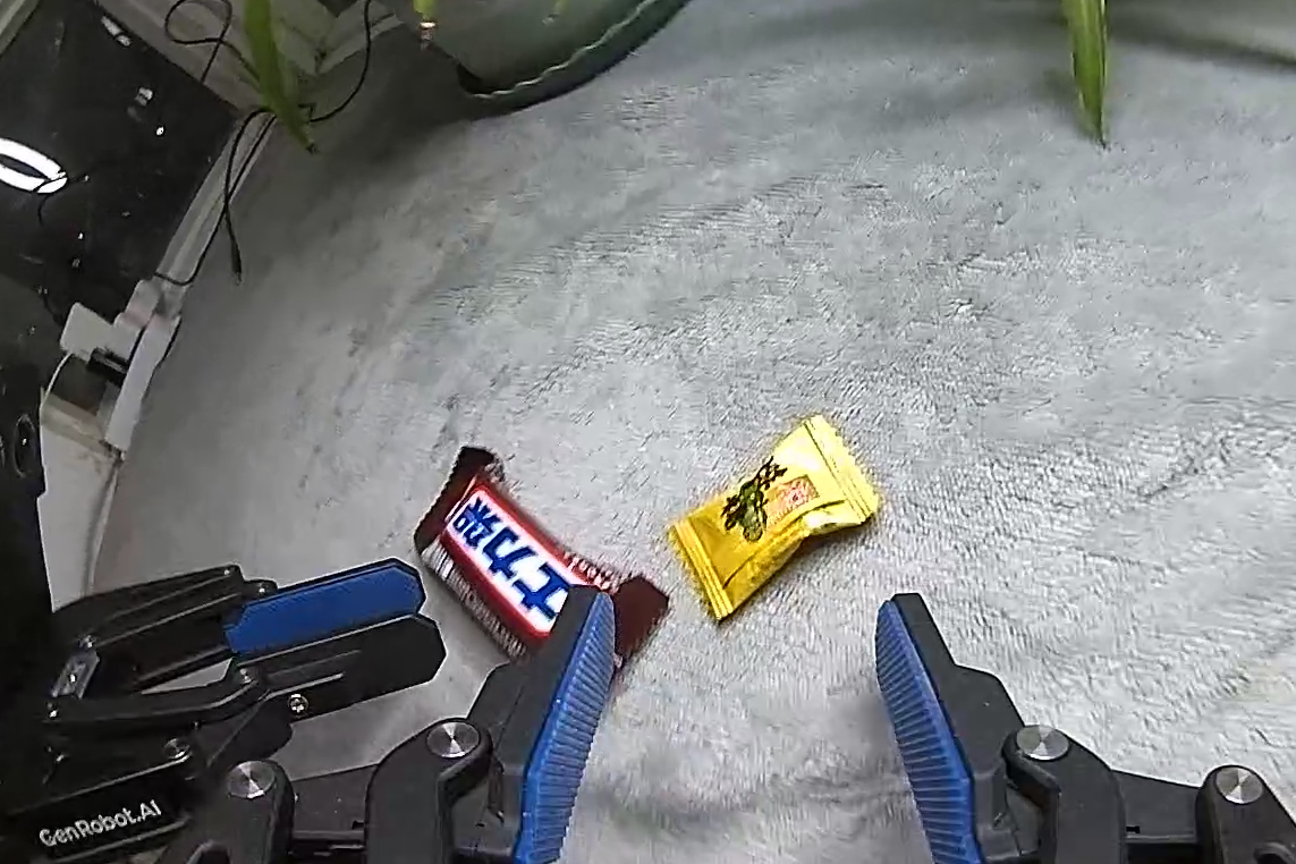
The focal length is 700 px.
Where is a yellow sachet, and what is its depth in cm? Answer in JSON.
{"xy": [771, 513], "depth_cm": 15.1}
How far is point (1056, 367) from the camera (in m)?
0.140
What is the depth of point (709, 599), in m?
0.155
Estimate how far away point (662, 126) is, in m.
0.230
